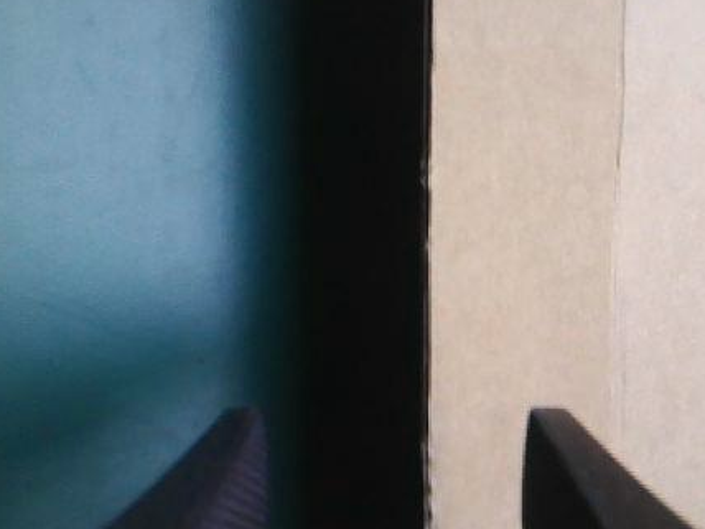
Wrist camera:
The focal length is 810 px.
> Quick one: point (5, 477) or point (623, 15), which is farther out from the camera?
point (623, 15)
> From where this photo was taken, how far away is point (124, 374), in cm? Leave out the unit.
14.1
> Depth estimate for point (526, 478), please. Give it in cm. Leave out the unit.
11.5
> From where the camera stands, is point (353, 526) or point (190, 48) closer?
point (190, 48)
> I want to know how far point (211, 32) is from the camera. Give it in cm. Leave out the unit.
14.5
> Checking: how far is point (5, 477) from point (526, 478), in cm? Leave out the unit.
8.1
